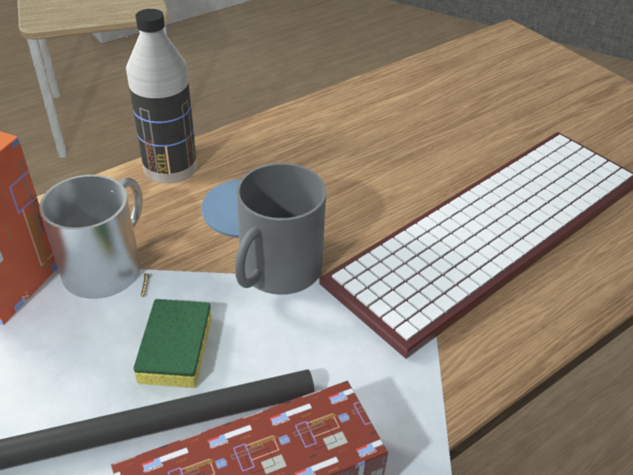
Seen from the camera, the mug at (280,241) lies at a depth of 70.5 centimetres.
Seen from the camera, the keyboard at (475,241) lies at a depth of 80.3 centimetres.
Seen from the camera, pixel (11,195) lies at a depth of 67.2 centimetres.
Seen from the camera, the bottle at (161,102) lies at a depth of 80.8 centimetres.
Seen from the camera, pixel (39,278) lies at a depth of 75.0 centimetres.
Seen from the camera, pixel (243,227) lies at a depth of 71.9 centimetres.
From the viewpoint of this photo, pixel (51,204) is 72.4 centimetres away.
